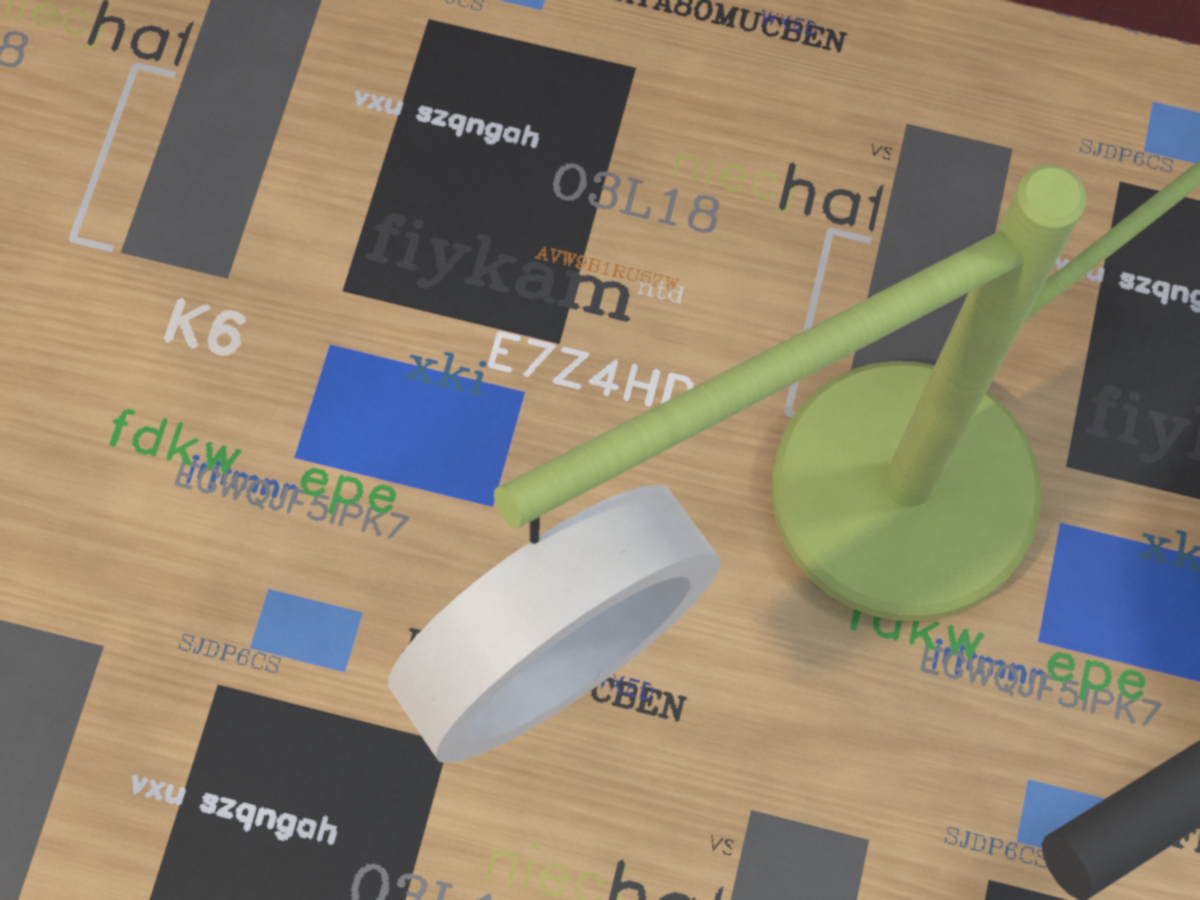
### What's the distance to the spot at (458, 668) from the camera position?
Close to 58.2 centimeters.

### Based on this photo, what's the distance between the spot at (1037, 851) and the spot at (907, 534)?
Straight line: 12.4 centimeters.

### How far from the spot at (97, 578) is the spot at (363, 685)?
roughly 10.7 centimeters

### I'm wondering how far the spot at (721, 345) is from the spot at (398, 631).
Just about 16.8 centimeters.

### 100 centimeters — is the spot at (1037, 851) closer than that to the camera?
yes

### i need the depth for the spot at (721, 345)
85.9 centimeters.

